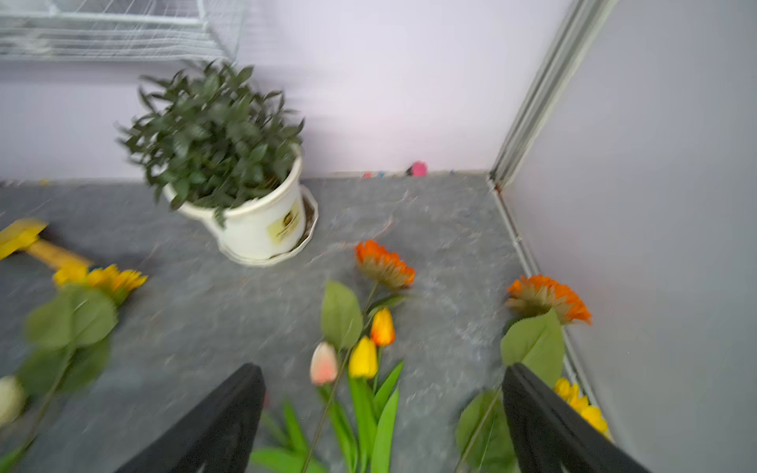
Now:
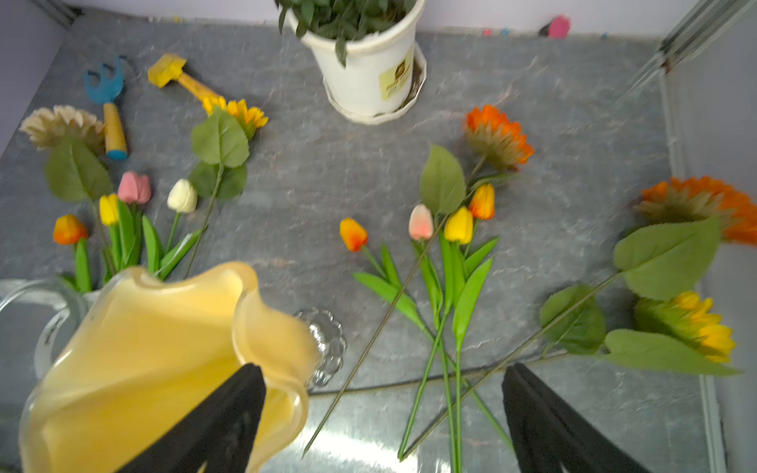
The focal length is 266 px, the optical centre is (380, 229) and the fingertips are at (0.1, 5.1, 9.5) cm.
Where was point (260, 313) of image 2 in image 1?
out of view
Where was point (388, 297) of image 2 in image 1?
[293, 471]
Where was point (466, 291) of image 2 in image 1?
[379, 435]
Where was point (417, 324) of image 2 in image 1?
out of view
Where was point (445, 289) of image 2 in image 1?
[359, 438]
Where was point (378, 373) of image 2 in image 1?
out of view
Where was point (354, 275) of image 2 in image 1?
[249, 455]
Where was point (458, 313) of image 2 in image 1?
[374, 466]
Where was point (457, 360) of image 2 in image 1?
out of view
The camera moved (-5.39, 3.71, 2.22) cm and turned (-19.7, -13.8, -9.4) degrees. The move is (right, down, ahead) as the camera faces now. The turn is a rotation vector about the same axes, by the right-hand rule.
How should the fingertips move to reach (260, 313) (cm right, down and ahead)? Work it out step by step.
In image 1: out of view, so can't triangulate
Estimated depth ≈ 14.8 cm
Right of the camera ≈ -6.7 cm
Down from the camera ≈ 4.4 cm
Offset = (right, down, depth) - fingertips = (-6.7, 4.4, 14.8) - (0.1, 5.1, 9.5) = (-6.8, -0.7, 5.3) cm
Would closing now pinch that exact spot? no
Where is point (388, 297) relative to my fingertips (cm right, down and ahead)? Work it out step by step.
In image 1: (293, 471)
Lens distortion: small
Corrected for the turn = (293, 471) rotated by (19.7, 13.8, 9.4) degrees = (347, 324)
Shift in x = 347 - 388 = -41 px
Pixels from centre = 347 - 380 = -33 px
Depth = (focal length × move right - pixels from centre × move ahead) / shift = (266 × (-5.39) - (-33) × 2.22) / (-41) = (-1433.74 - (-73.26)) / (-41) = -1360.48 / (-41) = 33.2 cm
Right of the camera ≈ 1.0 cm
Down from the camera ≈ 7.9 cm
Offset = (right, down, depth) - fingertips = (1.0, 7.9, 33.2) - (0.1, 5.1, 9.5) = (0.9, 2.8, 23.7) cm
Would closing now pinch that exact spot? no
